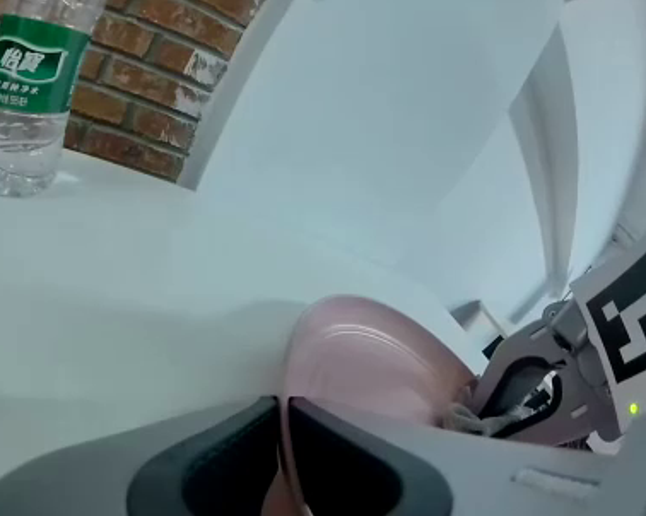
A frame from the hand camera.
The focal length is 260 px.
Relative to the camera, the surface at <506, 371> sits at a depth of 18.2 cm.
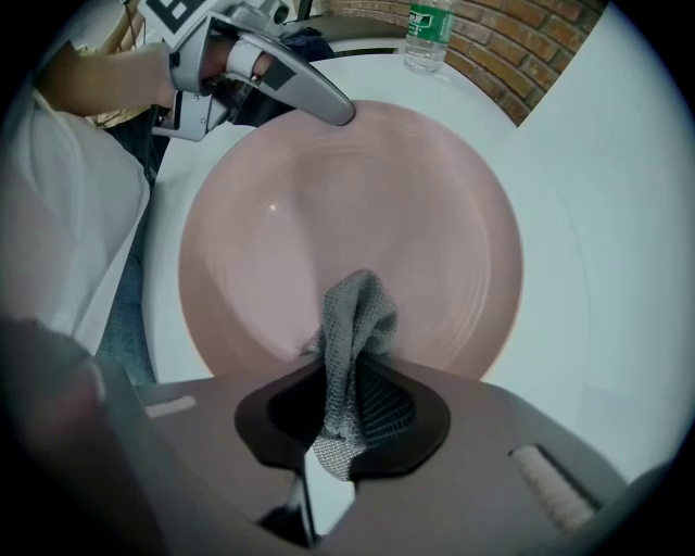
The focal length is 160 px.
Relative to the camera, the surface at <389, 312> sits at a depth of 10.6 cm.
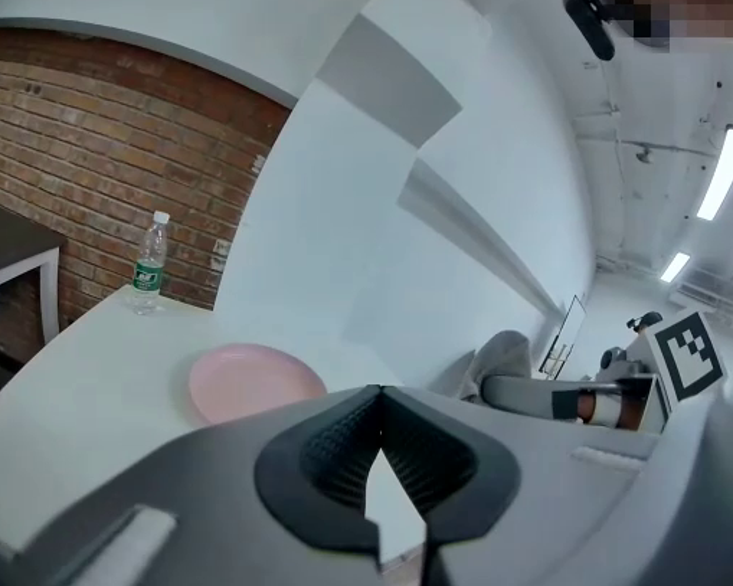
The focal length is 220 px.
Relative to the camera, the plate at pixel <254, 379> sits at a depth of 39.6 cm.
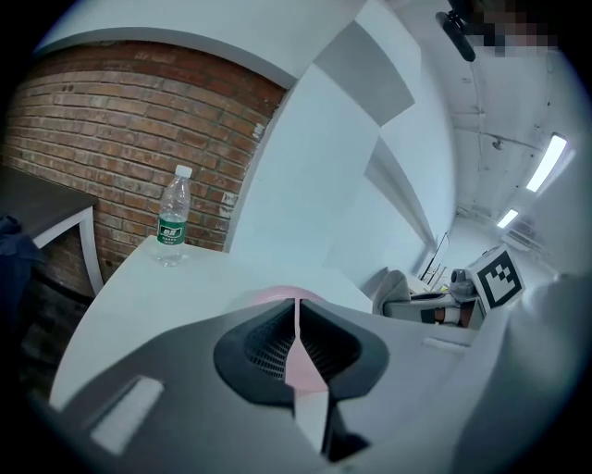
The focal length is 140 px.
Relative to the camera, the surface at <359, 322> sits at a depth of 7.0 cm.
